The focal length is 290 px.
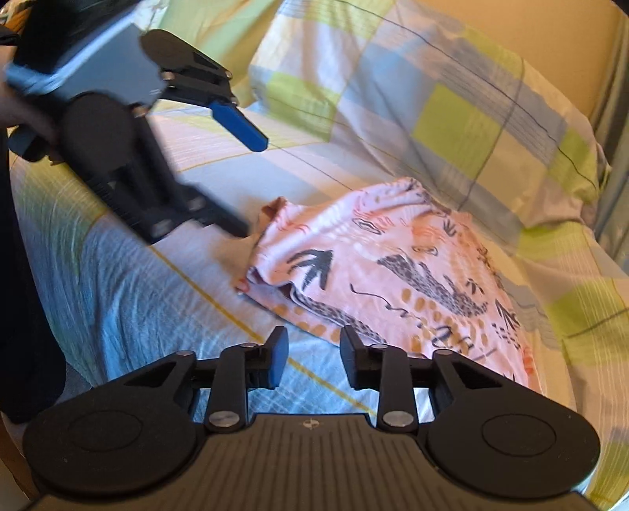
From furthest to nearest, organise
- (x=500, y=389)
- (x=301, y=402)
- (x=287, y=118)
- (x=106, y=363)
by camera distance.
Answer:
(x=287, y=118) → (x=106, y=363) → (x=301, y=402) → (x=500, y=389)

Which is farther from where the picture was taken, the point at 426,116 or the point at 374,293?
the point at 426,116

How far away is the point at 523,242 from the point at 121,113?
71.2 cm

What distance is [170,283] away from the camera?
17.8cm

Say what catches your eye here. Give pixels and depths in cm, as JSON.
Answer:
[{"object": "plaid sheet", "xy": [130, 291], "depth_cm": 17.7}]

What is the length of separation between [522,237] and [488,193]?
0.134 meters

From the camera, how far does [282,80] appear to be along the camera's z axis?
544 mm

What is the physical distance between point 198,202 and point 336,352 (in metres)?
0.123

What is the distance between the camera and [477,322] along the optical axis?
236 mm

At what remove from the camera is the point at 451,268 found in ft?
1.008

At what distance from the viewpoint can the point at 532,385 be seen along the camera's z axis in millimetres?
198

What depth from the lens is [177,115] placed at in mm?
406

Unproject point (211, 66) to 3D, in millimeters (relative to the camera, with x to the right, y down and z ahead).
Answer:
(-79, -156, 177)

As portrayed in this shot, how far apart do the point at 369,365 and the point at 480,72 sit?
25.92 inches

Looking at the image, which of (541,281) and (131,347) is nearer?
(131,347)

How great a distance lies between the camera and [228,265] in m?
0.199

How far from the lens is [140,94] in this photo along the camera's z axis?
0.125 meters

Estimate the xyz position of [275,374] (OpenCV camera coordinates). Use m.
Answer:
(-0.013, 0.037, 0.097)
